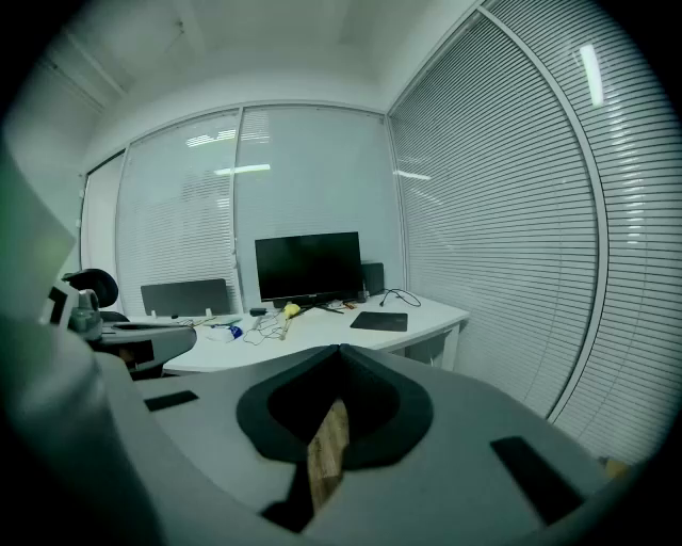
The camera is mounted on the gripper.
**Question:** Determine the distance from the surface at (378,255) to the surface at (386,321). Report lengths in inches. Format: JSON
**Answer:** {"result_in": 21.0}

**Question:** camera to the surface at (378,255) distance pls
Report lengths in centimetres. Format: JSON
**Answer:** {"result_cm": 110.1}

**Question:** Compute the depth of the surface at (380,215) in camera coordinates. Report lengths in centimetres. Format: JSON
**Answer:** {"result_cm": 108.4}

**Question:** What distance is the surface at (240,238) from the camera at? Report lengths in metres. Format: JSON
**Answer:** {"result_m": 0.858}

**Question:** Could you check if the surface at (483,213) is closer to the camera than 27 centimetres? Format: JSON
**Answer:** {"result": false}

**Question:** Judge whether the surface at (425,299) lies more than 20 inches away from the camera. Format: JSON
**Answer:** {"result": true}

